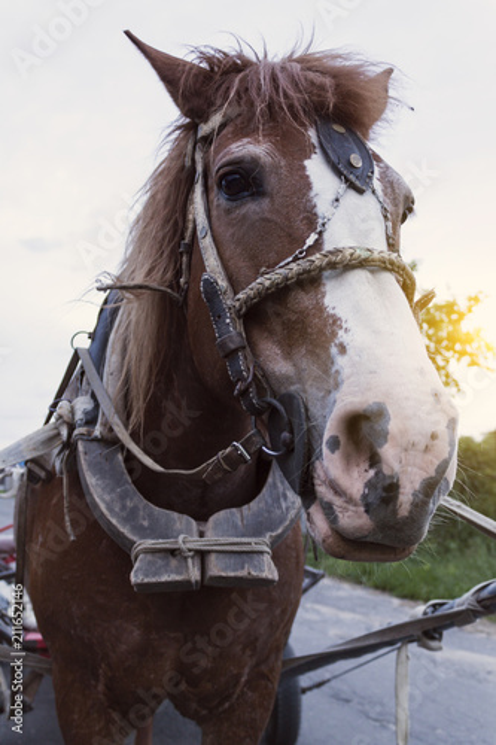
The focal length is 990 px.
* **the metal ring at pixel (285, 428) distance from lens:** 1.090 metres
